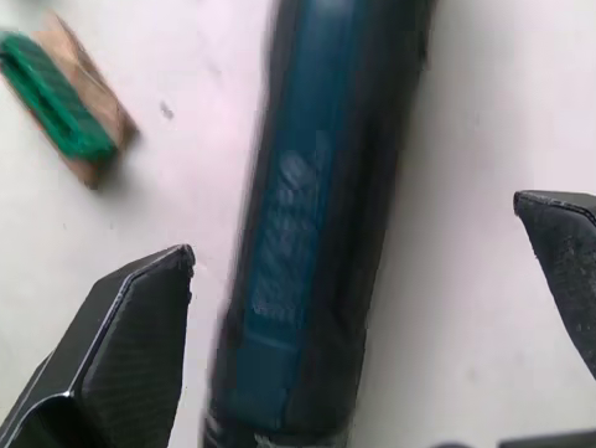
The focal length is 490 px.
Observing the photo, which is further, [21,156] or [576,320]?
[21,156]

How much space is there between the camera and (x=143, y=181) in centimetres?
13.5

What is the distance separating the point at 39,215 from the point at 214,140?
5.9 cm

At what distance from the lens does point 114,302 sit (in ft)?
0.248

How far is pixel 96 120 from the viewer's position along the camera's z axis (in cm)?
13.5

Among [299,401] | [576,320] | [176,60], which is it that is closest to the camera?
[576,320]

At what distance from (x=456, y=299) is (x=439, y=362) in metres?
0.017

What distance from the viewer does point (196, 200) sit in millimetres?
132

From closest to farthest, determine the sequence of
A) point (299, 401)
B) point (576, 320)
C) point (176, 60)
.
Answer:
point (576, 320) < point (299, 401) < point (176, 60)

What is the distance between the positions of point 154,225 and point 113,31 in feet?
0.178

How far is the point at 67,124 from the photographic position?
0.440 feet

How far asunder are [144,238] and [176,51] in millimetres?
52

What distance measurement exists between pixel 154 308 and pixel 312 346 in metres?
0.034

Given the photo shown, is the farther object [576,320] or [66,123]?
[66,123]

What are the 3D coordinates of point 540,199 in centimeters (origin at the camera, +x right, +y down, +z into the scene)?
(4.6, -0.5, 8.9)

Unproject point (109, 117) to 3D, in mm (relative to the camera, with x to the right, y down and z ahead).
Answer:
(-52, -29, 135)

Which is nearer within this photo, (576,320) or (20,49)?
(576,320)

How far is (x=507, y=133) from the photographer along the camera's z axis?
0.398 feet

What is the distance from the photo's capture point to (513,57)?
121mm

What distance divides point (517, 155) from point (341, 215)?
54mm

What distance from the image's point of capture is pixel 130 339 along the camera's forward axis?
7.5cm

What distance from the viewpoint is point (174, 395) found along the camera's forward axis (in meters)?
0.094

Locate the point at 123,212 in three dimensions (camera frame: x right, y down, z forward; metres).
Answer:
(-0.049, -0.003, 0.137)
